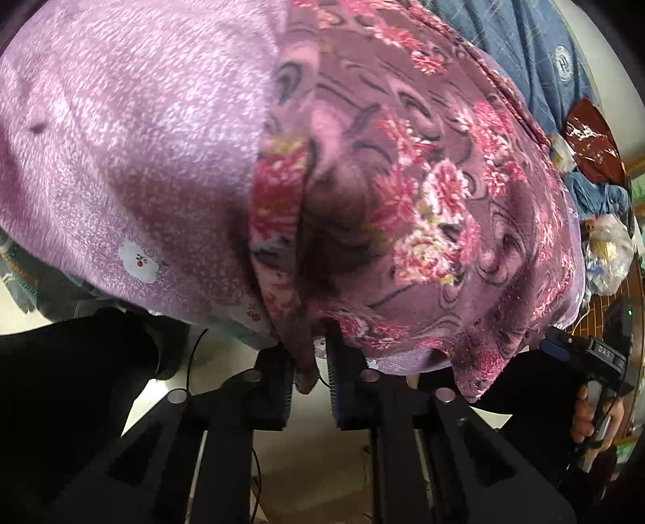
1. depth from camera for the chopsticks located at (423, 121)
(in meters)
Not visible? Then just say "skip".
skip
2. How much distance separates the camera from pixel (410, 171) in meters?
0.068
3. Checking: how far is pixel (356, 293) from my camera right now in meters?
0.085
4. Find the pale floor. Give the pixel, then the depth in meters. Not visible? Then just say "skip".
(315, 468), 0.348 m
